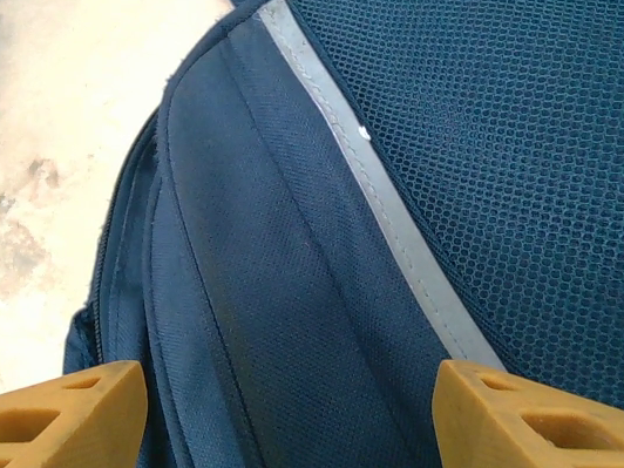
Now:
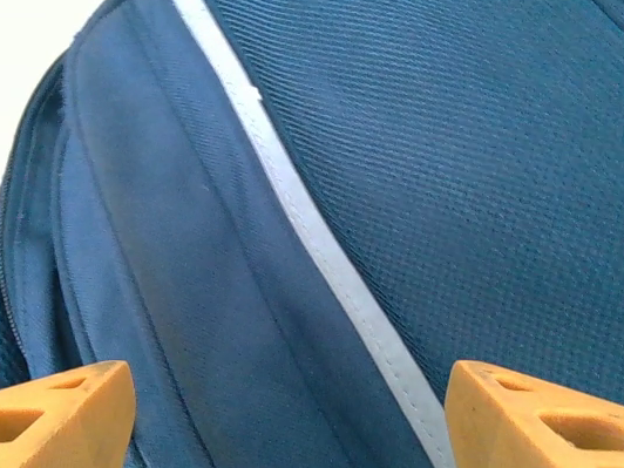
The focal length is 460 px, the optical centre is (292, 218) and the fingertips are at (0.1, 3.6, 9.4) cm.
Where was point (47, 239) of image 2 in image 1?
[139, 293]
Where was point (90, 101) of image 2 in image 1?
[183, 147]
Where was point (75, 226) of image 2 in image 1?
[165, 280]
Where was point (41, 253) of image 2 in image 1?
[133, 308]
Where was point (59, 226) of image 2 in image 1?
[150, 279]
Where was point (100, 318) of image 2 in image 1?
[188, 383]
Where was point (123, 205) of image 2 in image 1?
[215, 262]
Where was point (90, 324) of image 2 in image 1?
[178, 390]
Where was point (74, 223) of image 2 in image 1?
[164, 277]
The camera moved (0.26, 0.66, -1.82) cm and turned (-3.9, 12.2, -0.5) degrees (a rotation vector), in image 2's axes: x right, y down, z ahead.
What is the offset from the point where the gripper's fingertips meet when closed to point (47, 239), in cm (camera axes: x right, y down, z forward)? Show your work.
Same point in image 1: (139, 293)
Lens distortion: small, but the shift is too small to rely on once the turn is undone
Depth ~ 15.8 cm
Right of the camera = (x - centre x) * depth / focal length = (47 - 292) * 15.8 / 460 = -8.4 cm
Down from the camera = (y - centre y) * depth / focal length = (239 - 218) * 15.8 / 460 = 0.7 cm
Offset = (right, down, depth) - fingertips = (-8.4, 0.7, 15.8) - (0.1, 3.6, 9.4) = (-8.5, -2.9, 6.4) cm
If I closed now, would that point be between the fingertips? no
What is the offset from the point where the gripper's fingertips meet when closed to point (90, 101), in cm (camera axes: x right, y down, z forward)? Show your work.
Same point in image 1: (183, 147)
Lens distortion: small
Corrected for the turn = (183, 147) rotated by (3.9, -12.2, 0.5) degrees = (71, 106)
Disparity in x = 71 - 90 = -19 px
Pixels from centre = 71 - 292 = -221 px
Depth = (focal length * move right - pixels from centre * move ahead) / disparity = (460 * 0.26 - (-221) * (-1.82)) / (-19) = (119.6 - 402.22) / (-19) = -282.62 / (-19) = 14.9 cm
Right of the camera = (x - centre x) * depth / focal length = (90 - 292) * 14.9 / 460 = -6.5 cm
Down from the camera = (y - centre y) * depth / focal length = (101 - 218) * 14.9 / 460 = -3.8 cm
Offset = (right, down, depth) - fingertips = (-6.5, -3.8, 14.9) - (0.1, 3.6, 9.4) = (-6.6, -7.4, 5.5) cm
If I closed now, would that point be between the fingertips? no
